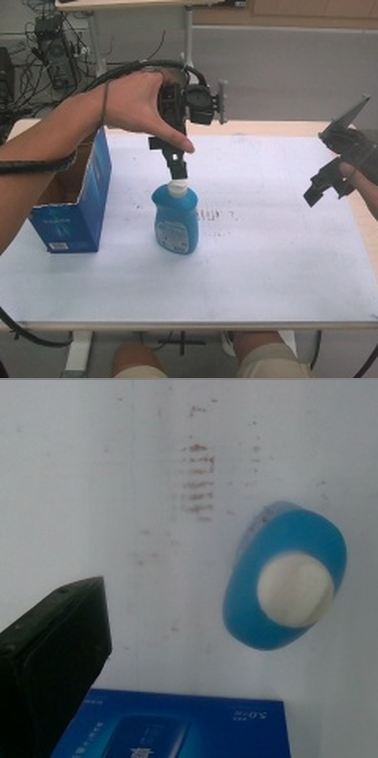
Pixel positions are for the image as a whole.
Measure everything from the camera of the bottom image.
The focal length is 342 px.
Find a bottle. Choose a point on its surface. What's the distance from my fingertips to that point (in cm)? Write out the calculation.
Where the fingertips would meet: pixel (254, 589), depth ≈ 11.2 cm
Bottle: pixel (284, 576), depth ≈ 14.5 cm
Ahead = object depth − fingertip depth = 14.5 − 11.2 = 3.3 cm
Right of the fingertips ≈ 1.6 cm
Down from the fingertips ≈ -0.4 cm
Distance = √(ahead² + right² + down²) = √(3.3² + 1.6² + (-0.4)²) = 3.7 cm
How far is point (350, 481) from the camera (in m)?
0.325
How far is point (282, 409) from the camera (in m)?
0.319
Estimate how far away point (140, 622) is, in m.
0.355
